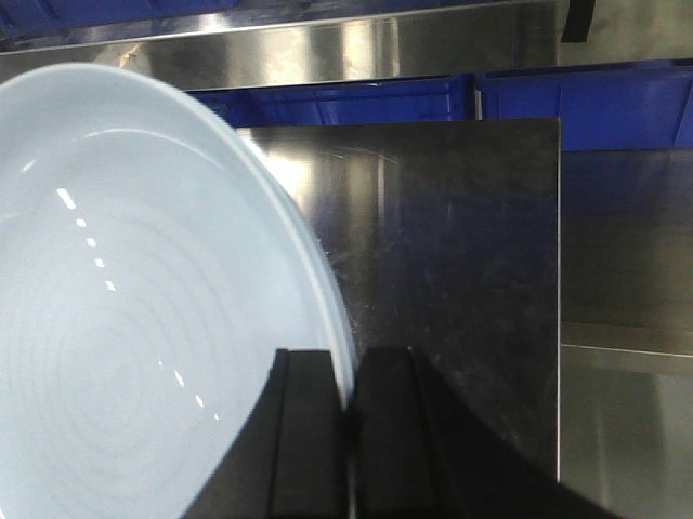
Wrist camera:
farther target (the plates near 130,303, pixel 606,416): pixel 606,416
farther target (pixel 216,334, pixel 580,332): pixel 580,332
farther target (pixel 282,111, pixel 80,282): pixel 282,111
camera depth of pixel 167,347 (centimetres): 16.8
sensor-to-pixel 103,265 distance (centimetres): 17.5
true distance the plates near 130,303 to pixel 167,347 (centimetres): 1.9
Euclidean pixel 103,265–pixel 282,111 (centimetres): 95.3
